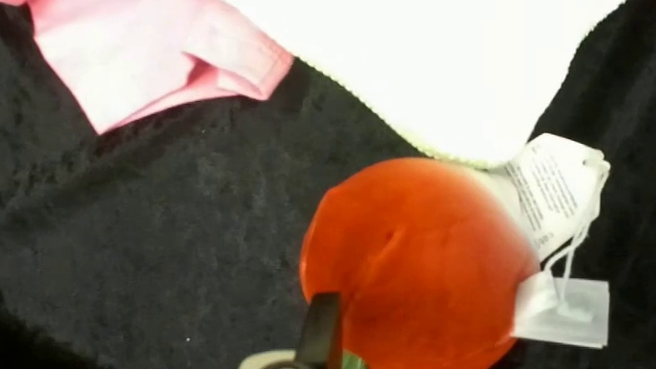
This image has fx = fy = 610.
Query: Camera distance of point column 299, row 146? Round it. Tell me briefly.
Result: About 25 centimetres from the camera.
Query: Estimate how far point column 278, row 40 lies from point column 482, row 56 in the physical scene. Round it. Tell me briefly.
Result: Around 7 centimetres.
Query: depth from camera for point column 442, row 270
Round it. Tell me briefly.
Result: Approximately 17 centimetres.
